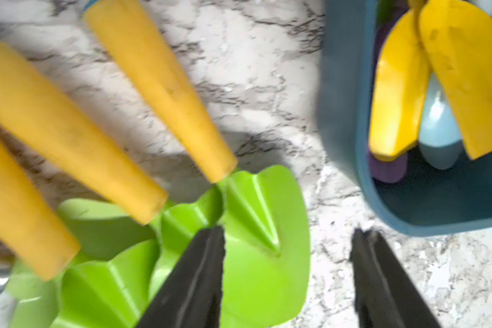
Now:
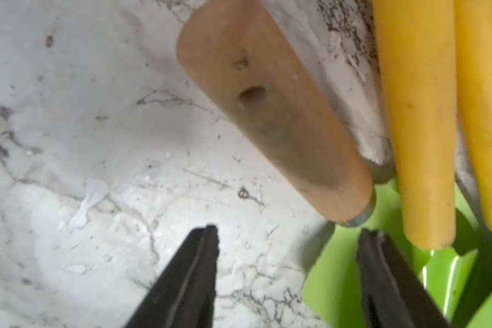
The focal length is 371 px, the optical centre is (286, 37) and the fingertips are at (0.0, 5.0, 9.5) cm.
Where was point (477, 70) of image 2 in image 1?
[16, 132]
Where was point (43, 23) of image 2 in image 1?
out of view
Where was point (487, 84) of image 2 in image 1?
[32, 136]
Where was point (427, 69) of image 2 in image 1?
out of view
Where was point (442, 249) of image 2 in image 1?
[68, 267]
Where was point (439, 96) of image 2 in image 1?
out of view
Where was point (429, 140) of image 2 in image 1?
out of view
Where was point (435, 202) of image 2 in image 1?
[30, 243]
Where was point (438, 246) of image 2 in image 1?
[59, 268]
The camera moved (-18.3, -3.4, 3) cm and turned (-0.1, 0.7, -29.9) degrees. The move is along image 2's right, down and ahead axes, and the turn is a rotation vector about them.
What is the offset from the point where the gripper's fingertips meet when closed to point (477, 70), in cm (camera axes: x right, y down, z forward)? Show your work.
Match in image 1: (16, 132)
Lens distortion: small
Corrected for the turn = (16, 132) rotated by (0.1, -0.7, 29.9) degrees = (-2, -18)
Parallax in x = -2 − 477 = -479 px
Pixels from centre = -2 − 286 = -288 px
Depth = (focal length × move right − pixels from centre × move ahead) ÷ parallax = (371 × (-18.3) − (-288) × 3) ÷ (-479) = (-6789.3 − (-864)) ÷ (-479) = -5925.3 ÷ (-479) = 12.4 cm
Right of the camera = (x − centre x) × depth ÷ focal length = (477 − 286) × 12.4 ÷ 371 = 6.4 cm
Down from the camera = (y − centre y) × depth ÷ focal length = (70 − 37) × 12.4 ÷ 371 = 1.1 cm
From the fingertips = (right, down, depth) − fingertips = (6.4, 1.1, 12.4) − (0.0, 5.0, 9.5) = (6.4, -3.9, 2.9) cm
Between the fingers? no
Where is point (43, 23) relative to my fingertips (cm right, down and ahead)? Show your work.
Match in image 1: out of view, so can't triangulate
Estimated depth ≈ 9.7 cm
Right of the camera = (x − centre x) × depth ÷ focal length = (43 − 286) × 9.7 ÷ 371 = -6.4 cm
Down from the camera = (y − centre y) × depth ÷ focal length = (23 − 37) × 9.7 ÷ 371 = -0.4 cm
From the fingertips = (right, down, depth) − fingertips = (-6.4, -0.4, 9.7) − (0.0, 5.0, 9.5) = (-6.4, -5.4, 0.2) cm
Between the fingers? no
